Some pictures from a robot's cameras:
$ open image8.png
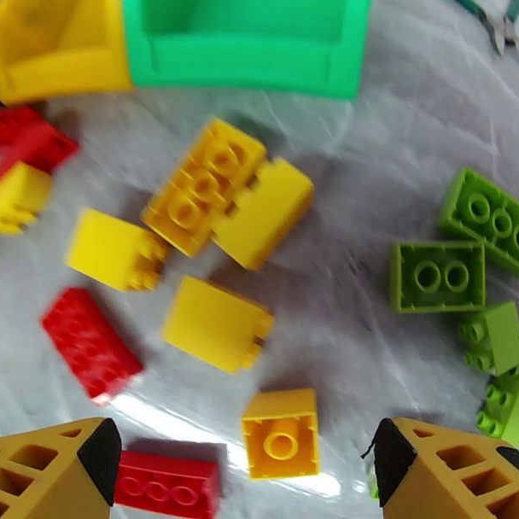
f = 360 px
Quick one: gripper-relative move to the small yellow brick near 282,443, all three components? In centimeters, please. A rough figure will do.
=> To get to the small yellow brick near 282,443: 1 cm to the right, 5 cm down and 3 cm forward.
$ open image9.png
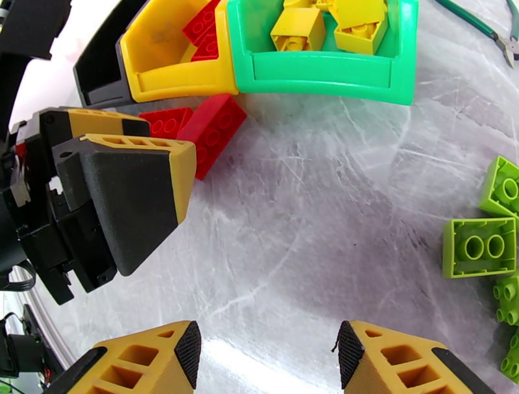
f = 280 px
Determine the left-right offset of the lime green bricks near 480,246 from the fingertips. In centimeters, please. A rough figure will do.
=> From here, 12 cm to the right.
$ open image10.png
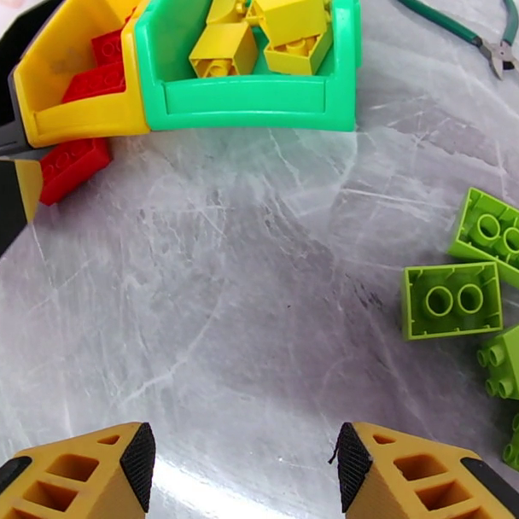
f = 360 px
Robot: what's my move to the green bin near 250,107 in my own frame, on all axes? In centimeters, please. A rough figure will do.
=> The fingertips need to go 0 cm to the right, 8 cm up and 14 cm forward.
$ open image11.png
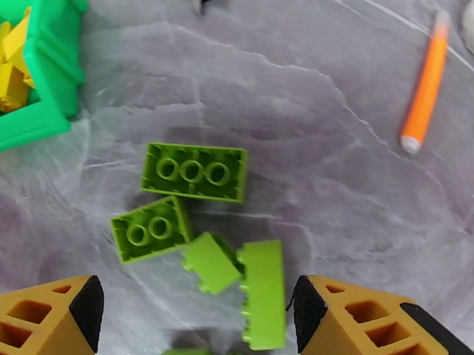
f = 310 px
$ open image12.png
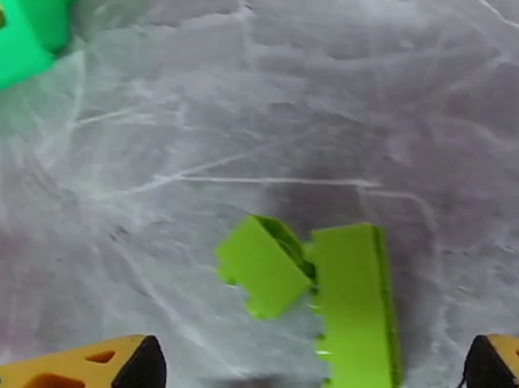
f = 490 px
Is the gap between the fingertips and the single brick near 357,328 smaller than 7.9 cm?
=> Yes.
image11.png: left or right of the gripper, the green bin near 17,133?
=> Left for the green bin near 17,133.
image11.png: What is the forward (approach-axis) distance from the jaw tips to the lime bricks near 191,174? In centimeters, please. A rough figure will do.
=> I'd say 10 cm.
